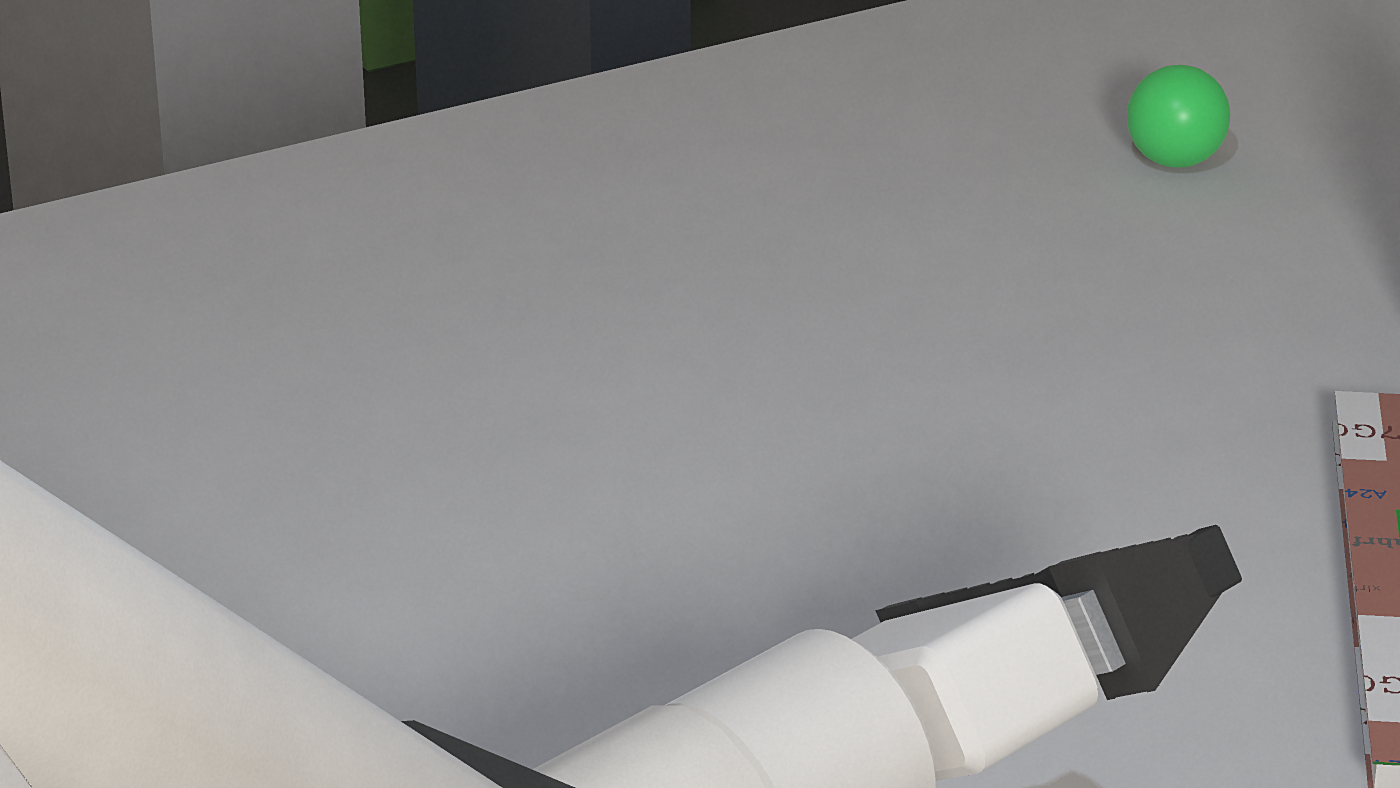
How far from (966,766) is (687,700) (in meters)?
0.074

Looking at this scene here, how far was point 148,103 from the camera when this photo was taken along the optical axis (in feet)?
8.971

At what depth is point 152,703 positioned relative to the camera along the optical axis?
2.013 ft

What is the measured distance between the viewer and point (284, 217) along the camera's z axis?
141.3cm

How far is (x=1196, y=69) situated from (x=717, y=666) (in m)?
0.442

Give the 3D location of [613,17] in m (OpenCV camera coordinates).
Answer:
(-0.071, -0.307, 2.827)

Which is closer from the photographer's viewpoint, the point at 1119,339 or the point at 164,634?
the point at 164,634

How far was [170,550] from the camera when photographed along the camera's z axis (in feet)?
3.864

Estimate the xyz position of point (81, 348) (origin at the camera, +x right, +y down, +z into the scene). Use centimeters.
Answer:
(-23.4, -1.7, 131.1)

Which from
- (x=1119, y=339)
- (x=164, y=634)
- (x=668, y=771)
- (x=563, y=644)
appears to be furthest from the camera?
(x=1119, y=339)

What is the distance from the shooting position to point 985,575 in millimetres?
1160

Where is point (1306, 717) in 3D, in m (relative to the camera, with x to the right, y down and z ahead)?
(0.189, 0.101, 1.084)

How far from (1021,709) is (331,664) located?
29.8cm

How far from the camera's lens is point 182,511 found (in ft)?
3.941

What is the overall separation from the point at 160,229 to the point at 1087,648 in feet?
1.975

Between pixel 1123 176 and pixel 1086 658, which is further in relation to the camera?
pixel 1123 176

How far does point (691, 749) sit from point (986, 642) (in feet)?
0.280

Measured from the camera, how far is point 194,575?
3.816 ft

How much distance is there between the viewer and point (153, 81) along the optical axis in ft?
8.897

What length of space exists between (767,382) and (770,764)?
1.406ft

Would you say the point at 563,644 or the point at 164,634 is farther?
the point at 563,644

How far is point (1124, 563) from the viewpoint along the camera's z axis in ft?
2.994

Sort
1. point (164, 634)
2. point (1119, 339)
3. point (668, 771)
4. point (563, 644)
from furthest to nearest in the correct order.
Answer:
point (1119, 339) > point (563, 644) > point (668, 771) > point (164, 634)
